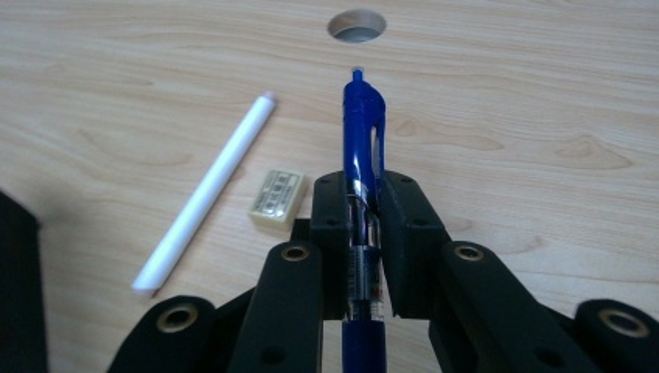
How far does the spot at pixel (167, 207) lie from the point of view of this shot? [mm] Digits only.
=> 201
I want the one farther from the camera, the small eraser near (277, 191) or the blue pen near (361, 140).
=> small eraser
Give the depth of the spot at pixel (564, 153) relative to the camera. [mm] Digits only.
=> 195
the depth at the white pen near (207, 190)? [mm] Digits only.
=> 192
